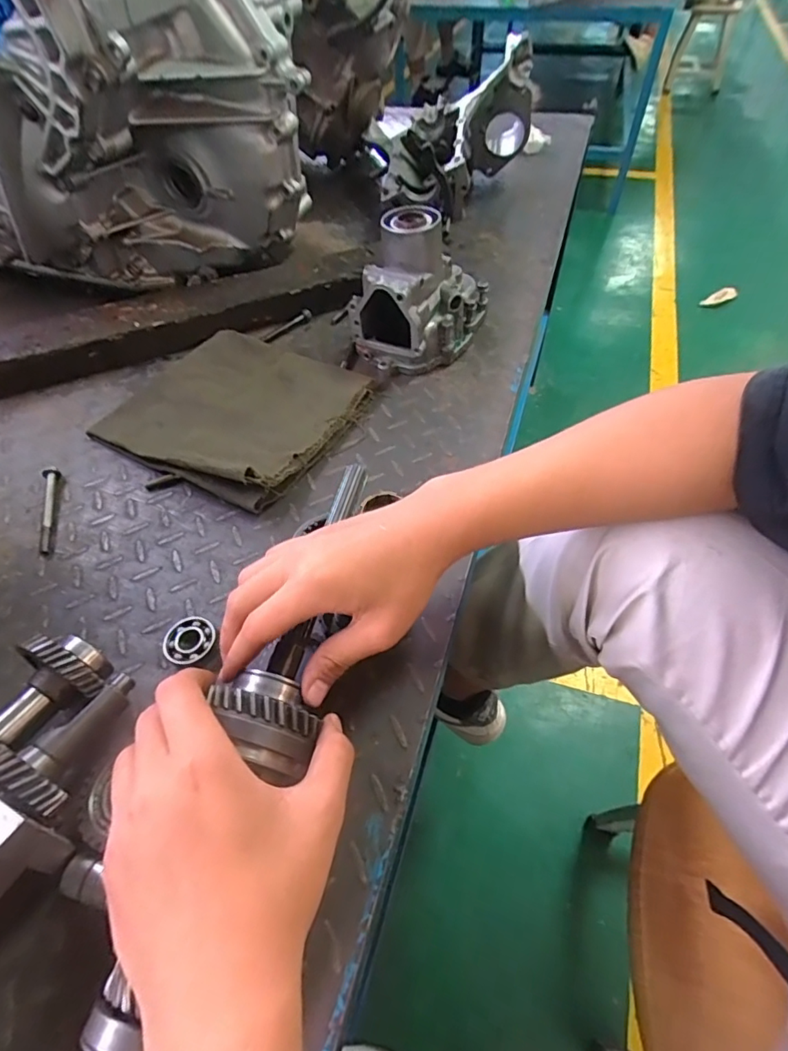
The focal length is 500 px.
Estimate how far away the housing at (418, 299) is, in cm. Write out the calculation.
Endpoints: (417, 204), (417, 375)
True size ≈ 19.5 cm
Apparent size = 375 − 204 = 171 px
Distance = focal length × true size ÷ apparent size = 500 × 19.5 ÷ 171 = 57.0 cm
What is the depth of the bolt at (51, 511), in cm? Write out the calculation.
Endpoints: (52, 467), (48, 556)
True size ≈ 8.5 cm
Apparent size = √((52 − 48)² + (556 − 467)²) = 89 px
Distance = focal length × true size ÷ apparent size = 500 × 8.5 ÷ 89 = 47.8 cm
